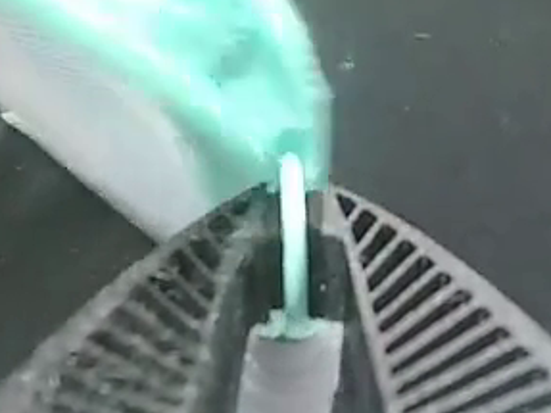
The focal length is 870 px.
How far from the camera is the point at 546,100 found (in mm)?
381

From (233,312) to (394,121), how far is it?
0.841ft

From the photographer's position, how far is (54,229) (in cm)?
29.7

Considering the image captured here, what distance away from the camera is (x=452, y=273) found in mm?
110

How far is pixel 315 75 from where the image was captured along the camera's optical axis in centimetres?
36.2

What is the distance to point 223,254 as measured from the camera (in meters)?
0.118

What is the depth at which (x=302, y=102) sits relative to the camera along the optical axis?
144 millimetres

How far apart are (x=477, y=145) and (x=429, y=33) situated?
65mm

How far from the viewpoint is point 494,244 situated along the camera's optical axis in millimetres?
331

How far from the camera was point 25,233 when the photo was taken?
294mm

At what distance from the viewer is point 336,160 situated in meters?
0.338

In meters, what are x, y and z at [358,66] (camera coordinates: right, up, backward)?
(0.035, 0.060, -0.369)

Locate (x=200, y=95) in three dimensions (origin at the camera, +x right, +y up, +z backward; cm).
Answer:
(-1.2, 1.8, -14.3)

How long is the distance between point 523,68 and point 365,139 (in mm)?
96

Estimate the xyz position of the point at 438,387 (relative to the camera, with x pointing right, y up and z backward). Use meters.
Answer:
(0.017, -0.019, -0.094)
